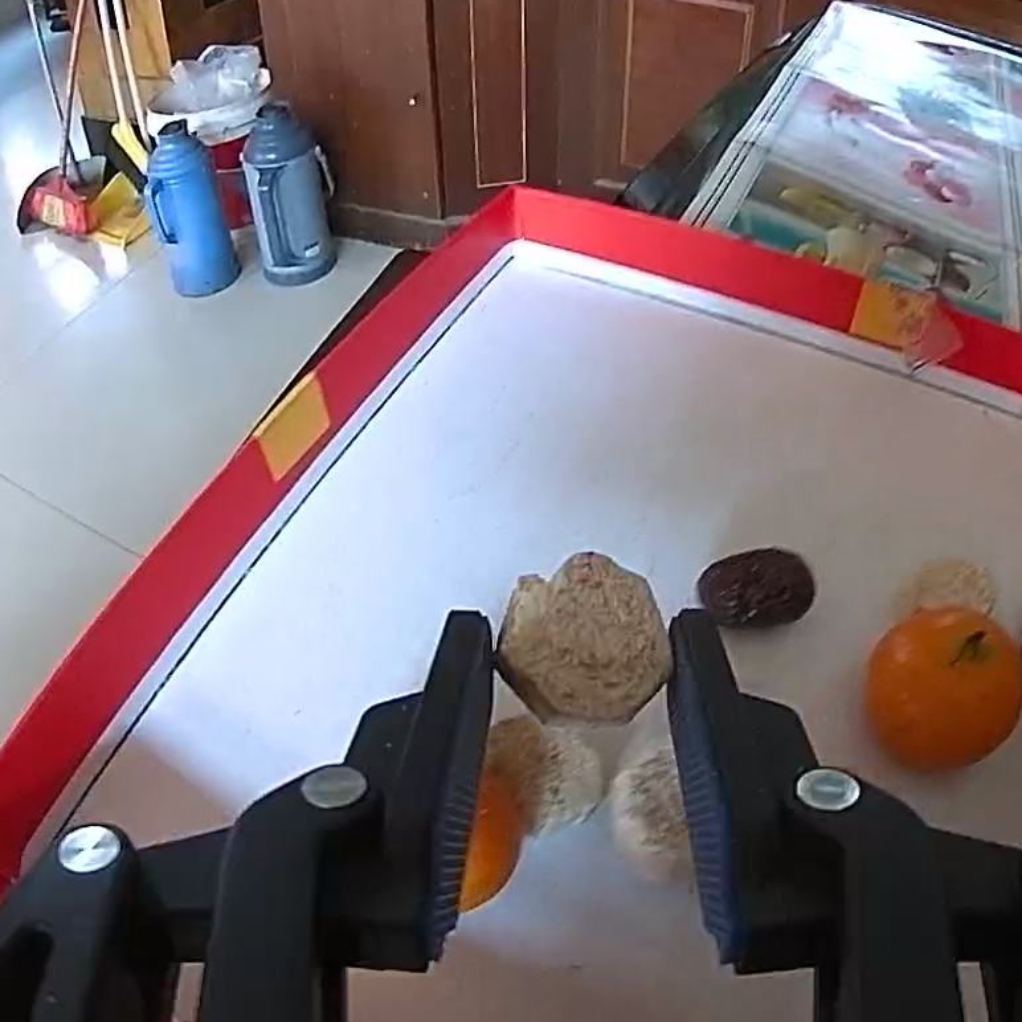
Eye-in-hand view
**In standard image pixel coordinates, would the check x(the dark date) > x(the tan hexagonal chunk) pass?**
yes

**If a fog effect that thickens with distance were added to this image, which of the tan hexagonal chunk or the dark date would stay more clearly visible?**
the tan hexagonal chunk

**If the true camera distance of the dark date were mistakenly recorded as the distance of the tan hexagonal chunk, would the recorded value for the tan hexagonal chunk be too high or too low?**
too high

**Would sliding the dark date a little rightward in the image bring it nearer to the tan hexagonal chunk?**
no

